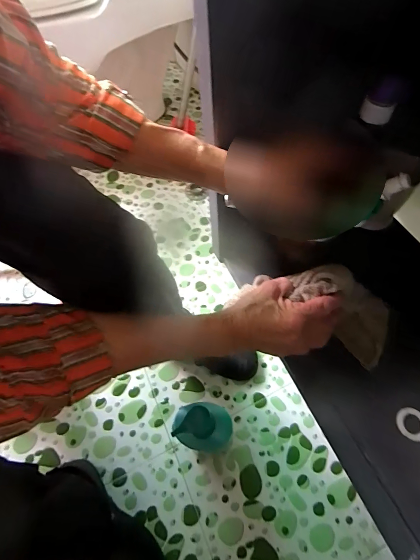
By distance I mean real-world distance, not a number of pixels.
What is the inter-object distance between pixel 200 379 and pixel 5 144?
56.4 cm

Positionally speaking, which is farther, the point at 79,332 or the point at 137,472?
the point at 137,472

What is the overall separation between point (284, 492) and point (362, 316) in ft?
1.271

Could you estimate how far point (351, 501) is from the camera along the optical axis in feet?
1.936

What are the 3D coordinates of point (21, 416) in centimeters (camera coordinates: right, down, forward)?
(-16.2, 11.8, 29.4)

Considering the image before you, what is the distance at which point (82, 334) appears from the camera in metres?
0.315

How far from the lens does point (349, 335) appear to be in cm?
41.8

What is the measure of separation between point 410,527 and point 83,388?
1.154 feet

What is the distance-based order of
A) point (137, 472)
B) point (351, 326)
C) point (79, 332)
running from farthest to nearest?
1. point (137, 472)
2. point (351, 326)
3. point (79, 332)

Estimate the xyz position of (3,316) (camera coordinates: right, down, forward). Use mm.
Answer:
(-180, 31, 295)

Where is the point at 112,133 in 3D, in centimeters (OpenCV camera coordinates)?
(-8.6, -13.0, 28.6)

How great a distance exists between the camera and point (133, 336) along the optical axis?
12.83 inches

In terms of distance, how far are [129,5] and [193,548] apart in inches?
46.85

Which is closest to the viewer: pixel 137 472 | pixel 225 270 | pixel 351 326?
pixel 351 326

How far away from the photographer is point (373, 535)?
1.848 ft

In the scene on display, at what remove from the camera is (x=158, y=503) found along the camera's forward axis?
605mm

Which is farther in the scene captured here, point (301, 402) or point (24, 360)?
point (301, 402)

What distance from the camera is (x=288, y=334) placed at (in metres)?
0.366

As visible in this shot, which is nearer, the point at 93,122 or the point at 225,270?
the point at 93,122

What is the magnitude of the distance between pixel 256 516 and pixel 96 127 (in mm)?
651

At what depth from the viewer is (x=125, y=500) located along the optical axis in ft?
2.007

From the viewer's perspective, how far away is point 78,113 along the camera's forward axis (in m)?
0.275

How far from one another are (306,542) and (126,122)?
687 mm
